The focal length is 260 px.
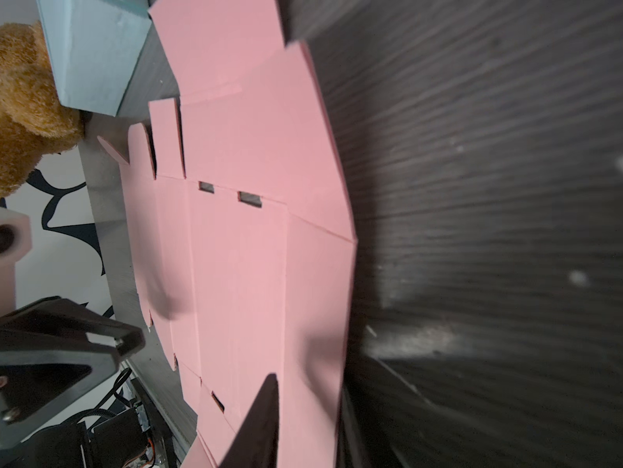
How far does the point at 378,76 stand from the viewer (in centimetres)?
6.9

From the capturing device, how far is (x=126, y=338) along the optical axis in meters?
0.196

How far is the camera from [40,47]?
386 millimetres

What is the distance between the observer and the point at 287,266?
0.098m

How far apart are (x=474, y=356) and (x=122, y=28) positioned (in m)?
0.248

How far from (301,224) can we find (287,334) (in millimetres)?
44

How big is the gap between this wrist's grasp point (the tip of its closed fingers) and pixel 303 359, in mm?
8

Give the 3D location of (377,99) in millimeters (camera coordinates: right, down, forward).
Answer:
(17, -34, 70)

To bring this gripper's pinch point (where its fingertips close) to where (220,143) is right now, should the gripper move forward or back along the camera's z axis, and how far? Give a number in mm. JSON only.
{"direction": "forward", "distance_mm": 21}

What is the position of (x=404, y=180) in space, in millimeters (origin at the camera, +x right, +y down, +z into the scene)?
(24, -13, 69)

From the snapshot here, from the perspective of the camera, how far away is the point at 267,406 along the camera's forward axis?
75mm

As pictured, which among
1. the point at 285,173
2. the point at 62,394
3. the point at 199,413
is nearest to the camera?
the point at 285,173

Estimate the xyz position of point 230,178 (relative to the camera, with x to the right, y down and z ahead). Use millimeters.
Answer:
(-35, -22, 114)

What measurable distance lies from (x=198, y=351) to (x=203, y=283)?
57mm

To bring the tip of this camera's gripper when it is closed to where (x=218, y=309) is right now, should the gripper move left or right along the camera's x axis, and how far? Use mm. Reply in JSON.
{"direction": "left", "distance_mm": 51}

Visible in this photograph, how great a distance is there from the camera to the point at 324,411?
0.093 m

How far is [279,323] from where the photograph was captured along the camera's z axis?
0.349ft

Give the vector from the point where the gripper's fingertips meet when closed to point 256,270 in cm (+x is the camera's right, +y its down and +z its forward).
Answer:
(-2.2, -3.6, 1.8)

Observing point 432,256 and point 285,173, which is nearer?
point 432,256

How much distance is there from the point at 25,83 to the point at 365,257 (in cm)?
44.6

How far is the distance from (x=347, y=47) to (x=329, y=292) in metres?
0.068

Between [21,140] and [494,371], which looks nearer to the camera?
[494,371]

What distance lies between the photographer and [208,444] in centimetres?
20.7

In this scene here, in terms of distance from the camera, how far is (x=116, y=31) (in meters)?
0.173

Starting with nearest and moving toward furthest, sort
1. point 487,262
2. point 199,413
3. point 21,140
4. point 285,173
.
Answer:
point 487,262 < point 285,173 < point 199,413 < point 21,140

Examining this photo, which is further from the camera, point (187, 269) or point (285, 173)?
point (187, 269)
